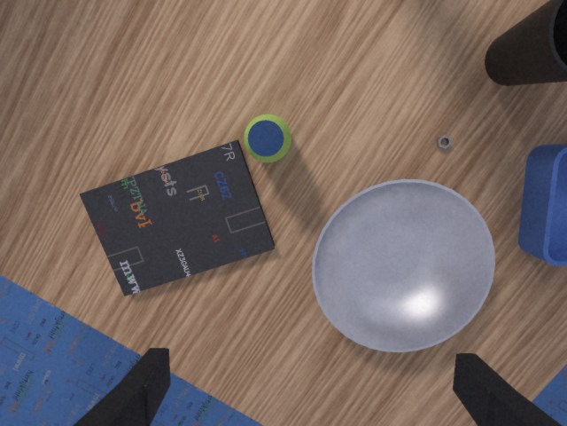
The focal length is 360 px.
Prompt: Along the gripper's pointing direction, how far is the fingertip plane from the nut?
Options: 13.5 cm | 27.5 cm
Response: 27.5 cm

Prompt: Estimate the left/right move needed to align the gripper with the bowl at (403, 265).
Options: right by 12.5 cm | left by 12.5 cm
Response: right by 12.5 cm

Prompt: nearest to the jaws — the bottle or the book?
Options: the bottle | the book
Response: the bottle

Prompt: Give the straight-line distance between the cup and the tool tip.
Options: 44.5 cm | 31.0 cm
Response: 31.0 cm

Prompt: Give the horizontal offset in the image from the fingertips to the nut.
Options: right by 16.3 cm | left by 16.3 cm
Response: right by 16.3 cm

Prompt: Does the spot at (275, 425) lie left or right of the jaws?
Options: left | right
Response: left

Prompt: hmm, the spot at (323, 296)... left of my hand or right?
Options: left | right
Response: right

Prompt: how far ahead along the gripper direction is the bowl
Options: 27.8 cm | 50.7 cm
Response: 27.8 cm

